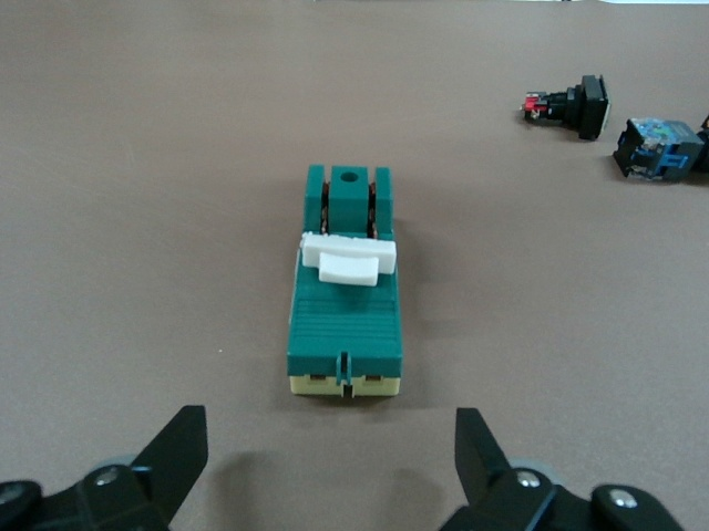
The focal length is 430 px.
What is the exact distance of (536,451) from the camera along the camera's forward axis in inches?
6.32

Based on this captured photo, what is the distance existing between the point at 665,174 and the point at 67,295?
1.235 feet

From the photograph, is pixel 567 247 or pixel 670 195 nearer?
pixel 567 247

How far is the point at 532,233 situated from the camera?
25.4 cm

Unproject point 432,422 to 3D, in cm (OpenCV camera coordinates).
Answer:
(2.9, 5.9, 16.7)

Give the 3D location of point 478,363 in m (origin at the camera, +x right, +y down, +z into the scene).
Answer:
(0.053, 0.041, 0.188)

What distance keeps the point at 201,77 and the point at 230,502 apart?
37.6 centimetres

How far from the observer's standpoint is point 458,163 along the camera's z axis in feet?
1.009

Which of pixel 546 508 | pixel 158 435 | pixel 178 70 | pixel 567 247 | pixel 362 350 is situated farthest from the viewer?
pixel 178 70

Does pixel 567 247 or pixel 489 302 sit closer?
pixel 489 302

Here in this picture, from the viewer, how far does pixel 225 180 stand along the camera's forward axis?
0.281 meters

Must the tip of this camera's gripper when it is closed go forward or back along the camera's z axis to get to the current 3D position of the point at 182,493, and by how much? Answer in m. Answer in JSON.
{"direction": "back", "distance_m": 0.034}

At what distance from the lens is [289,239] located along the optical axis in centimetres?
24.2

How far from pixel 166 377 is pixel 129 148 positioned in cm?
20.2

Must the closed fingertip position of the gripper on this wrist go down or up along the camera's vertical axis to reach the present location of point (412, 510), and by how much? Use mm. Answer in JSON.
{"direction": "down", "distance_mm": 20}

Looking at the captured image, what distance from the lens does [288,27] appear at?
20.16 inches

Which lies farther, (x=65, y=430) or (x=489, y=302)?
(x=489, y=302)

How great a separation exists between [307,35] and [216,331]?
1.379ft

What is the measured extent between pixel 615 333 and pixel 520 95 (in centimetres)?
27.4

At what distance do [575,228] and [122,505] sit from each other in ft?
0.848

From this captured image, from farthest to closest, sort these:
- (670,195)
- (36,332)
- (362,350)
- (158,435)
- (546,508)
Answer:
(670,195)
(36,332)
(362,350)
(158,435)
(546,508)

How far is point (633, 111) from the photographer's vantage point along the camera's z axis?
14.94 inches

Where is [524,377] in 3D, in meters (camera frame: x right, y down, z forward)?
(0.072, 0.046, 0.184)

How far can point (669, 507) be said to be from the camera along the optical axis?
0.489 feet

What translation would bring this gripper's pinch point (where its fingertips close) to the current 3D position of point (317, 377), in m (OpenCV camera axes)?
(-0.005, -0.021, 0.000)

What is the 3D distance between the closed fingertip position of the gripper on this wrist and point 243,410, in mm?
36

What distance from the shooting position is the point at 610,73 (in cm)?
44.2
